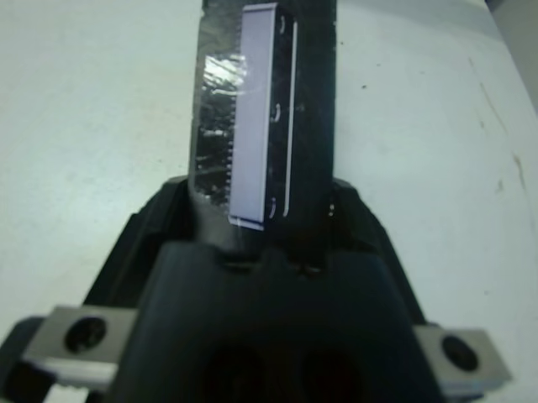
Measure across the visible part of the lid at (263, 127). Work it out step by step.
Physical size ≈ 5.9 cm
Edge pixels: (193, 125), (333, 129)
Size in pixels = √((333 - 193)² + (129 - 125)²) = 140 px
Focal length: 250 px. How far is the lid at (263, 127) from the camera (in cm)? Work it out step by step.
Distance from the camera = focal length × physical size / size in pixels = 250 × 5.9 / 140 = 10.5 cm
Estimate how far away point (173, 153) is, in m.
0.146
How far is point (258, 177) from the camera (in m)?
0.097
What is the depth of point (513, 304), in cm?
13.9
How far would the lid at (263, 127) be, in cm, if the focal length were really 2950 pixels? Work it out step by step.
Distance from the camera = focal length × physical size / size in pixels = 2950 × 5.9 / 140 = 124.3 cm
